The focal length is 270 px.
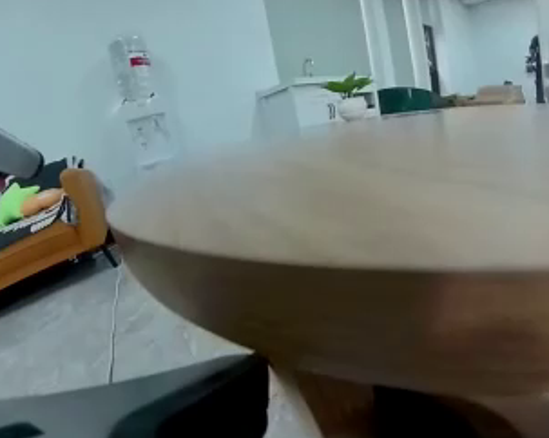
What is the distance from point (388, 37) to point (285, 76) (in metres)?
1.817

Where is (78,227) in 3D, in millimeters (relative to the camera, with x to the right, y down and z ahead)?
(-931, 36, 1202)

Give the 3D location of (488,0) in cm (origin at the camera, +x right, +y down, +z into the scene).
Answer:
(375.3, -418.8, 327.6)

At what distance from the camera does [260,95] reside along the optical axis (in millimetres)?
2179

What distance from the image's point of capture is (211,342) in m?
0.670

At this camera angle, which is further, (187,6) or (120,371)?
(187,6)

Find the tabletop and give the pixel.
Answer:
(475, 238)

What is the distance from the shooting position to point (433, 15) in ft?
11.095

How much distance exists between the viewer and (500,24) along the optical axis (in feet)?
10.732

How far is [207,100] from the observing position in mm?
2038

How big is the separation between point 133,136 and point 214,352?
1.462 metres

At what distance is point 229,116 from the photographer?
84.46 inches

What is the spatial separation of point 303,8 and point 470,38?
4.004m

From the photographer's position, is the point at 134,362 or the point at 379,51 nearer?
the point at 134,362

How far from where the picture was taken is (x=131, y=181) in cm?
188.1

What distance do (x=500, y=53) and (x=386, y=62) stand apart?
118.91 inches

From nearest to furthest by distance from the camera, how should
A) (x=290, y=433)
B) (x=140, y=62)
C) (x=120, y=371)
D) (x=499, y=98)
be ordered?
1. (x=290, y=433)
2. (x=120, y=371)
3. (x=140, y=62)
4. (x=499, y=98)

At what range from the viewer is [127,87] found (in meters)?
1.616
